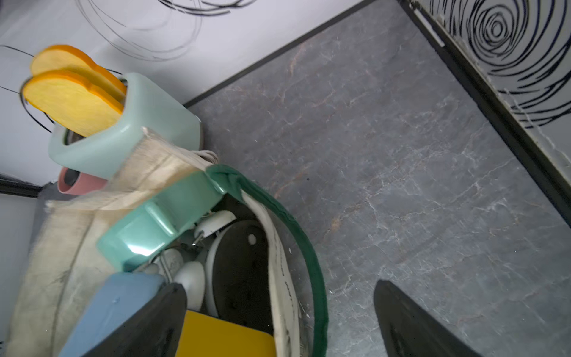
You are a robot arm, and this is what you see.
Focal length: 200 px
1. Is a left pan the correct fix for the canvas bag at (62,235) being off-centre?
yes
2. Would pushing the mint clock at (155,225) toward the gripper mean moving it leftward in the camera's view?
no
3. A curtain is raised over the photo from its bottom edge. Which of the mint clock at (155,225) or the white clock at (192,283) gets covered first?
the white clock
